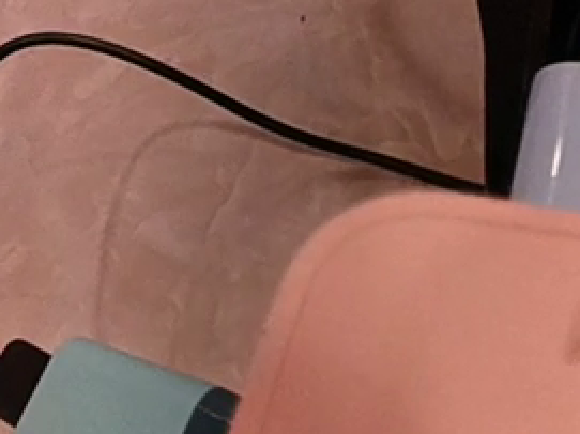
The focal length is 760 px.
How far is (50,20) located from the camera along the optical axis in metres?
0.32

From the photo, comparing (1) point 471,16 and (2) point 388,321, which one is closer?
(2) point 388,321

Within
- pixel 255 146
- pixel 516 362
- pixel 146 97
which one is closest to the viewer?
pixel 516 362

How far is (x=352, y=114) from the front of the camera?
23.3 centimetres

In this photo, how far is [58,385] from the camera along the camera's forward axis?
0.12m

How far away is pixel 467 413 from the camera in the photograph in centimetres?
5.9

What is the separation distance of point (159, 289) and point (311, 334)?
0.16m

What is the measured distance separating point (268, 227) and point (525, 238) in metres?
0.16

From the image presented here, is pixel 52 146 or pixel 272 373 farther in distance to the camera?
pixel 52 146

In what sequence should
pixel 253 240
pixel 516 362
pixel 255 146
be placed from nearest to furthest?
pixel 516 362
pixel 253 240
pixel 255 146

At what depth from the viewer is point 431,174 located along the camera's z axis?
0.21 meters

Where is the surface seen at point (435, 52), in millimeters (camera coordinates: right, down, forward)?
(46, -53, 237)

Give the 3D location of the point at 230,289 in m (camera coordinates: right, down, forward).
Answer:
(-0.017, 0.020, 0.212)

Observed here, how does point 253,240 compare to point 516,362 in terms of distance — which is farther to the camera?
point 253,240

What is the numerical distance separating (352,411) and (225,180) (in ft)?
0.58

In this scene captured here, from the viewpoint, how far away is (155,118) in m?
0.26

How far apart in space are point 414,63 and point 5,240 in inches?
5.99

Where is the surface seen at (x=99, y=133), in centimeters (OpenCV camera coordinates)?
(-6.9, -3.0, 26.8)

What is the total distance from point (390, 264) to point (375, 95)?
17.2 centimetres

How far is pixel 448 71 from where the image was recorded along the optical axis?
0.756ft

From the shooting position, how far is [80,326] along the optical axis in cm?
22.4

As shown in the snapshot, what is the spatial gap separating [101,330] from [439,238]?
169 mm

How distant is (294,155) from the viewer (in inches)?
9.12
